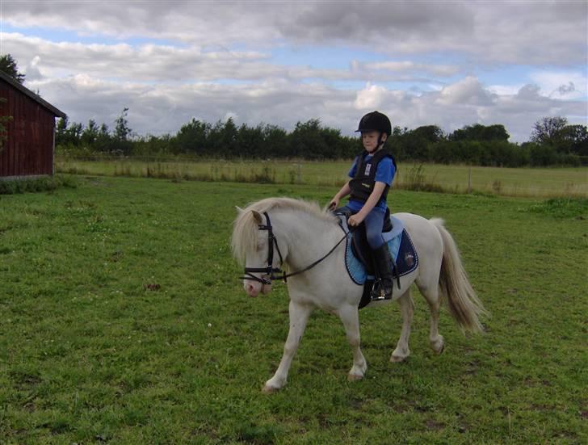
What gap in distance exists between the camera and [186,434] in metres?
3.79

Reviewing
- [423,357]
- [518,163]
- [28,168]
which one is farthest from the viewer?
[518,163]

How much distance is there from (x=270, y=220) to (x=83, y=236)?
7.47 metres

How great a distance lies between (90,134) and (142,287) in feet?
190

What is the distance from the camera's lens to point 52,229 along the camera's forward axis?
35.1ft

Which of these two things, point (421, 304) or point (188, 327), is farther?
point (421, 304)

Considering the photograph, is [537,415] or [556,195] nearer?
[537,415]

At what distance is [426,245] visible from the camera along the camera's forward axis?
5691mm

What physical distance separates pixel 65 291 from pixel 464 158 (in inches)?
2027

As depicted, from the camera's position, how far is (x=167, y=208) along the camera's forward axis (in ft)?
52.1

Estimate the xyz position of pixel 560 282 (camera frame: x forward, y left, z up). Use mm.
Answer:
(9305, -5099, -1145)

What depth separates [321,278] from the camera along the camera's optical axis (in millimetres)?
4645

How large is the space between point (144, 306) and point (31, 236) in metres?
4.52

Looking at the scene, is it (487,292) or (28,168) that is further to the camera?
(28,168)

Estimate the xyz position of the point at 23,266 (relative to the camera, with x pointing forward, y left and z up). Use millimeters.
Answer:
(7848, 4378, -718)

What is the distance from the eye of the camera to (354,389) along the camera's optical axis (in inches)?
188

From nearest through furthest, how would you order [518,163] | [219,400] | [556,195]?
[219,400]
[556,195]
[518,163]

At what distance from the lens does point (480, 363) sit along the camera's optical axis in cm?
562

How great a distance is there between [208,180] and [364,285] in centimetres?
2665

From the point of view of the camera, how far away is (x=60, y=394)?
4.25m

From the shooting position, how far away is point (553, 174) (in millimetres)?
44469

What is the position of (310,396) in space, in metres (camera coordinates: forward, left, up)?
(4.59, -0.16, -1.64)

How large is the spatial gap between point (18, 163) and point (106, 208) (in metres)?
8.13
